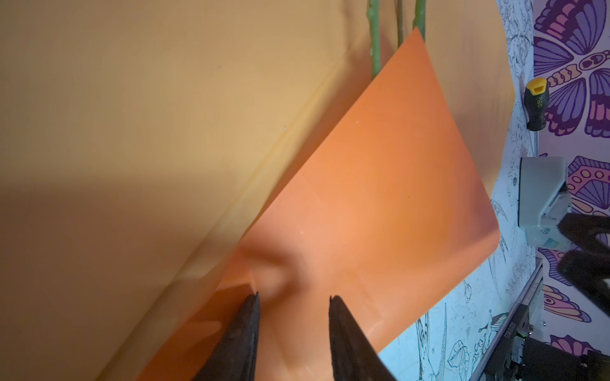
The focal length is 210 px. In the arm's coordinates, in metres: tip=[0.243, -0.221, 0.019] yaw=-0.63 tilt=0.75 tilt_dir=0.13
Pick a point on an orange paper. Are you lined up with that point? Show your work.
Orange paper: at (378, 228)
Spot straight below the gripper: (281, 302)
Gap right in the picture ~ 0.057 m
Gap up in the picture ~ 0.029 m
Picture right, in the arm's axes = (cos(yaw), sin(yaw)) = (cos(-0.63), sin(-0.63)) = (0.808, -0.589)
Picture up, in the arm's axes = (-sin(yaw), cos(yaw)) = (0.589, 0.808)
Move = gap right * picture right + gap up * picture up = 0.057 * (0.808, -0.589) + 0.029 * (0.589, 0.808) = (0.063, -0.010) m
Goal = tip + move = (0.243, -0.221) + (0.063, -0.010) = (0.306, -0.231) m
Distance to move = sqrt(0.063**2 + (-0.010)**2) = 0.064 m
Lined up (within 0.02 m)? 0.064 >= 0.02, so no
